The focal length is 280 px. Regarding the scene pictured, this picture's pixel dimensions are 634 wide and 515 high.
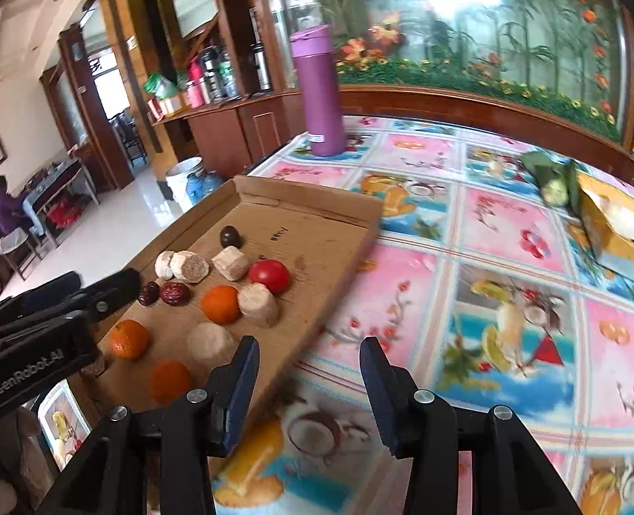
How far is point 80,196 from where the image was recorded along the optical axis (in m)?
2.82

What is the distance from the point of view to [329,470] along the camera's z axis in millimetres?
127

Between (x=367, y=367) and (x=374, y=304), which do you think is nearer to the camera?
(x=367, y=367)

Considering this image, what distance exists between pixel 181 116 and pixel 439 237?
1722mm

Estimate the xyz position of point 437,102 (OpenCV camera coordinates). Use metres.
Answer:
(0.516, -0.665, 0.965)

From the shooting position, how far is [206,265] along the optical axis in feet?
0.83

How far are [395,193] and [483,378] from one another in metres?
0.24

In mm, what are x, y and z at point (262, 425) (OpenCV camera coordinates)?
(-35, 109, 152)

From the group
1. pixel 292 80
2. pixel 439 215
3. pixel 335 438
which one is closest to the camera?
pixel 335 438

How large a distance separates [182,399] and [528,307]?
0.25 meters

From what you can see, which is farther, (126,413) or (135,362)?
(135,362)

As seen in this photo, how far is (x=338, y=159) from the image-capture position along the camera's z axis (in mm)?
425

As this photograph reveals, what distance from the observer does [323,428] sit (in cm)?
14.8

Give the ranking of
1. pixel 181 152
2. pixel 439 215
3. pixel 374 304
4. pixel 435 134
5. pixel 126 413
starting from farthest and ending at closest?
pixel 181 152
pixel 435 134
pixel 439 215
pixel 374 304
pixel 126 413

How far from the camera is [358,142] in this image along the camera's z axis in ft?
1.53

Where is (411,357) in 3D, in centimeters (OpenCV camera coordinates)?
(6.6, 6.9, 17.5)

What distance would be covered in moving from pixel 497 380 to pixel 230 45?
168.2 centimetres

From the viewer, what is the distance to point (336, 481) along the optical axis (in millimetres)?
121

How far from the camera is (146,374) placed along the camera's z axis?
18.2cm

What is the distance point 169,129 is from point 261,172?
1794 millimetres

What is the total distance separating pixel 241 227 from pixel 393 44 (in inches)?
46.17

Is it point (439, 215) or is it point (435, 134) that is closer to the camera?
point (439, 215)

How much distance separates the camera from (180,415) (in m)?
0.06
